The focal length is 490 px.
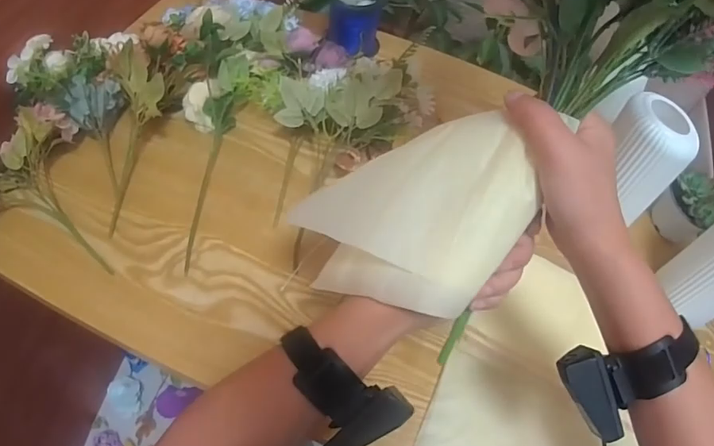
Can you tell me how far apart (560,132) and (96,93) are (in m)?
0.59

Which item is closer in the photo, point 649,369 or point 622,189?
point 649,369

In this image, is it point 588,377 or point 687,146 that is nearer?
point 588,377

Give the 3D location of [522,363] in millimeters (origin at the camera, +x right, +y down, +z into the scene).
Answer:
(170, 140, 464)

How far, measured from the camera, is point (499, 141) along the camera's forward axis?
316 mm

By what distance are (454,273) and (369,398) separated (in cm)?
10.8

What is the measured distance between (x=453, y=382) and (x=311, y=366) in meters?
0.20

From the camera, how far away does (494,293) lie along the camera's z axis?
1.105 ft

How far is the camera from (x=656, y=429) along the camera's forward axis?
0.27m

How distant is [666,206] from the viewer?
0.61 m

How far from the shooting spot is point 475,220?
0.30m

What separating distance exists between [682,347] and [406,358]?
28.0 centimetres

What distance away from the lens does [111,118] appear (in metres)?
0.60

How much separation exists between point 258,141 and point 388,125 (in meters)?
0.17

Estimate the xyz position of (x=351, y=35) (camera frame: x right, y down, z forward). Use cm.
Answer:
(-0.9, -28.5, 70.0)

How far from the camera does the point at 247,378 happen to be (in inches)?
12.44

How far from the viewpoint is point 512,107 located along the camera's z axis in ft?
1.01

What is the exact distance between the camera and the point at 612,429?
285 millimetres

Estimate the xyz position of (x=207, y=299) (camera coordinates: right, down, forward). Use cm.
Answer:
(-15.7, 7.7, 49.2)

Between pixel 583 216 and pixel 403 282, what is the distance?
12.2cm
